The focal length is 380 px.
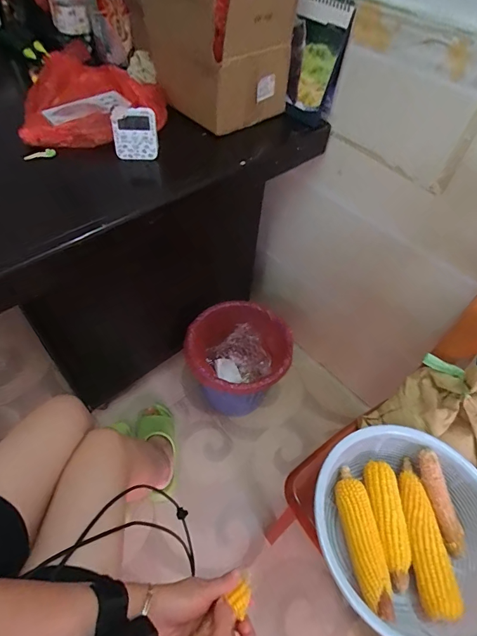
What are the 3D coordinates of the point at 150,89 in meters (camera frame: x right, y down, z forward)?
(-0.184, -0.479, 0.787)

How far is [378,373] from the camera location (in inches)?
41.80

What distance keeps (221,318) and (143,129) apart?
0.569 metres

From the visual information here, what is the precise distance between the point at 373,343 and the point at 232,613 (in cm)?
77.3

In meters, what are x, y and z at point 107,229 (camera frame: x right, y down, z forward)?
(-0.201, -0.136, 0.577)

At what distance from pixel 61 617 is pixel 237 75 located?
805 millimetres

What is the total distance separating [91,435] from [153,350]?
1.301 ft

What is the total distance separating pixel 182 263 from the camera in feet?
2.671

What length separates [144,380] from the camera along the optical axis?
1.227 meters

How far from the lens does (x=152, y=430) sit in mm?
1048

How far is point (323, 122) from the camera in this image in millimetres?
798

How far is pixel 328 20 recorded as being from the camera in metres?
0.681

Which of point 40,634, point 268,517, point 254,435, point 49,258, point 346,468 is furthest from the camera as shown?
point 254,435

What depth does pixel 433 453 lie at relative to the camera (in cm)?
63.5

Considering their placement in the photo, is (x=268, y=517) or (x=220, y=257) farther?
(x=268, y=517)

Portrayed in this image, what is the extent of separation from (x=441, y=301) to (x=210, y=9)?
732 millimetres

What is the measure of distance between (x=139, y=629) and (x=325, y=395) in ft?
2.753

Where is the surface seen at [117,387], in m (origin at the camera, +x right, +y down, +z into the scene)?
(-0.326, 0.186, 1.020)

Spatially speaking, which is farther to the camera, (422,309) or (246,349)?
(246,349)

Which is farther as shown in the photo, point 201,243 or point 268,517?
point 268,517

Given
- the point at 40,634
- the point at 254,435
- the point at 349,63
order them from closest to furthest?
the point at 40,634, the point at 349,63, the point at 254,435

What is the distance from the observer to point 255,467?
109.0 centimetres

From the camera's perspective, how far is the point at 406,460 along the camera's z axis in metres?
0.666
